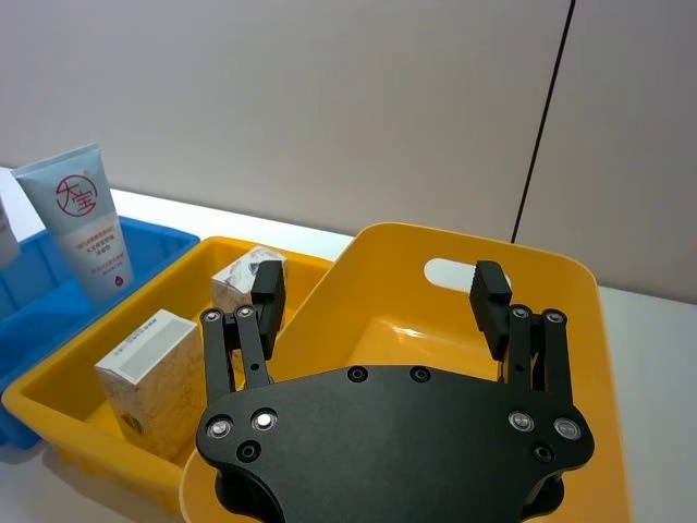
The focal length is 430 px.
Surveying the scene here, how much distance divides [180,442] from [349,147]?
370 millimetres

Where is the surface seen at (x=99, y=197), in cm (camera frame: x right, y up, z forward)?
(-22.6, 5.5, 38.2)

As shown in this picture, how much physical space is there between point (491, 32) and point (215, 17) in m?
0.33

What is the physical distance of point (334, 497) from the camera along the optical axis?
0.10 metres

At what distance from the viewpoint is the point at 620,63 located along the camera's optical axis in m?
0.39

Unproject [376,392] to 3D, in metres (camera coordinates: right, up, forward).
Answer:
(0.007, -0.037, 0.120)

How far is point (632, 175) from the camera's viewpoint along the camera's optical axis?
0.42 meters

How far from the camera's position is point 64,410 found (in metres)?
0.33

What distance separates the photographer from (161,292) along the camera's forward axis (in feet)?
1.34

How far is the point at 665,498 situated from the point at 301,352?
0.30m

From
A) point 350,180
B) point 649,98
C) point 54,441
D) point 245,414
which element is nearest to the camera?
point 245,414

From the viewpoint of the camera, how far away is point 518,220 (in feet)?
1.62

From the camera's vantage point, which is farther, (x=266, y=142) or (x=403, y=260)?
(x=266, y=142)

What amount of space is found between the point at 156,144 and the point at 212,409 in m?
0.63

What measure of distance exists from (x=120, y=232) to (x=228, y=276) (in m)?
0.15

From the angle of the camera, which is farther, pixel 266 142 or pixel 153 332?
pixel 266 142

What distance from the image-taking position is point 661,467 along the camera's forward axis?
0.34 metres

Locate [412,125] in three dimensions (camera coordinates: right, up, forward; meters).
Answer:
(0.071, 0.152, 0.489)

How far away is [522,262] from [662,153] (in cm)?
19.3

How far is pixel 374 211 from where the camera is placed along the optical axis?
1.842ft

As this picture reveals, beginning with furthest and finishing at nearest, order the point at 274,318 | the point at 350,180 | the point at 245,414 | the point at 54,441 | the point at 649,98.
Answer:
the point at 350,180 > the point at 649,98 > the point at 54,441 > the point at 274,318 > the point at 245,414

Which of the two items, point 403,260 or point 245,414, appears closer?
point 245,414

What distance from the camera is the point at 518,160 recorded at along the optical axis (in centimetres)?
46.1
